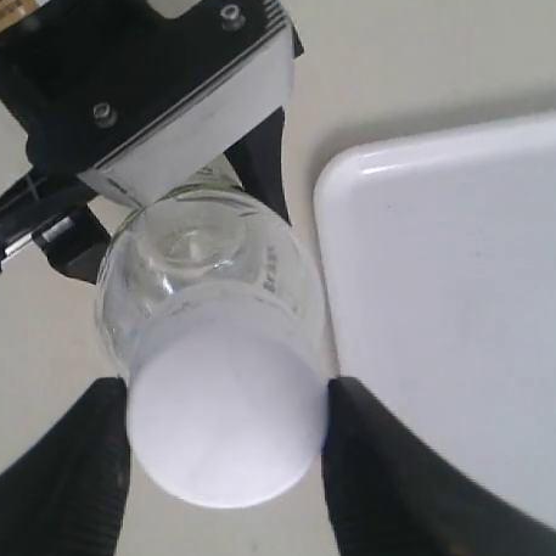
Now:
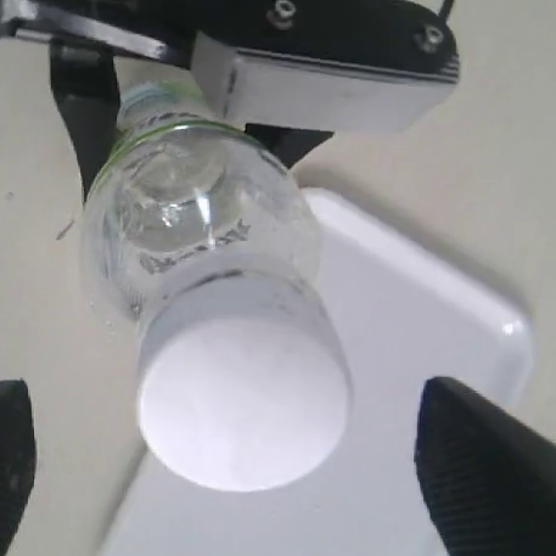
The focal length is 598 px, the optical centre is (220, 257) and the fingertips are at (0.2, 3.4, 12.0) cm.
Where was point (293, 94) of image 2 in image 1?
[170, 151]
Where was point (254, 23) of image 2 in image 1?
[90, 139]
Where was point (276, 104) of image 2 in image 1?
[166, 169]
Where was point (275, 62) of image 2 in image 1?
[129, 149]
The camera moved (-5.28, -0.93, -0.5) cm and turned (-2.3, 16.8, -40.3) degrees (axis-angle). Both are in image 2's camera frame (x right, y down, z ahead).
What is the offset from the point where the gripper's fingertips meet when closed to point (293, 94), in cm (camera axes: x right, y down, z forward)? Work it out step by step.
In image 1: (170, 151)
Lens distortion: small
Corrected for the turn = (170, 151) rotated by (2.3, -16.8, 40.3) degrees = (94, 53)
Disparity in x = 94 − 293 = -199 px
Pixels from centre = 94 − 220 = -126 px
Depth = (focal length × move right − pixels from centre × move ahead) / disparity = (598 × (-5.28) − (-126) × (-0.5)) / (-199) = (-3157.44 − 63) / (-199) = -3220.44 / (-199) = 16.2 cm
Right of the camera = (x − centre x) × depth / focal length = (293 − 220) × 16.2 / 598 = 2.0 cm
Down from the camera = (y − centre y) × depth / focal length = (94 − 257) × 16.2 / 598 = -4.4 cm
Offset = (right, down, depth) − fingertips = (2.0, -4.4, 16.2) − (0.2, 3.4, 12.0) = (1.8, -7.8, 4.2) cm
Between the fingers? no
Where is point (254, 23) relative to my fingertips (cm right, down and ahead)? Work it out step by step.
In image 1: (90, 139)
Lens distortion: small
Corrected for the turn = (90, 139) rotated by (2.3, -16.8, 40.3) degrees = (34, -21)
Disparity in x = 34 − 254 = -220 px
Pixels from centre = 34 − 220 = -186 px
Depth = (focal length × move right − pixels from centre × move ahead) / disparity = (598 × (-5.28) − (-186) × (-0.5)) / (-220) = (-3157.44 − 93) / (-220) = -3250.44 / (-220) = 14.8 cm
Right of the camera = (x − centre x) × depth / focal length = (254 − 220) × 14.8 / 598 = 0.8 cm
Down from the camera = (y − centre y) × depth / focal length = (23 − 257) × 14.8 / 598 = -5.8 cm
Offset = (right, down, depth) − fingertips = (0.8, -5.8, 14.8) − (0.2, 3.4, 12.0) = (0.6, -9.2, 2.8) cm
Between the fingers? no
